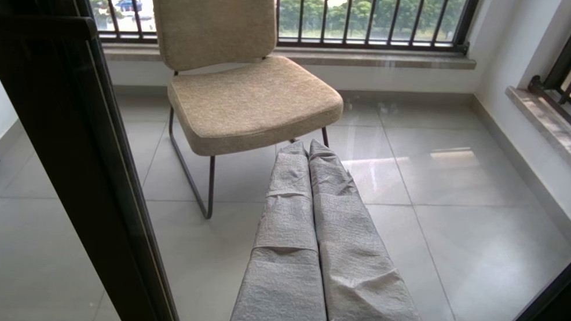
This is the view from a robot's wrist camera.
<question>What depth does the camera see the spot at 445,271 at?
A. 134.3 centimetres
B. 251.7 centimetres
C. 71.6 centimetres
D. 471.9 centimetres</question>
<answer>A</answer>
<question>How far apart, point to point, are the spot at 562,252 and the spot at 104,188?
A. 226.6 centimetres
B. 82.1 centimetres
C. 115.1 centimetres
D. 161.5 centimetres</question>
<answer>D</answer>
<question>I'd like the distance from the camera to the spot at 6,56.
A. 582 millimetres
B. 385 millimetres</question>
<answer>B</answer>
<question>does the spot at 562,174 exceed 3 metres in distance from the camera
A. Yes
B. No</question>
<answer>B</answer>
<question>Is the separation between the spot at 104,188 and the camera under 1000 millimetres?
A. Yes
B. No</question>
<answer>A</answer>
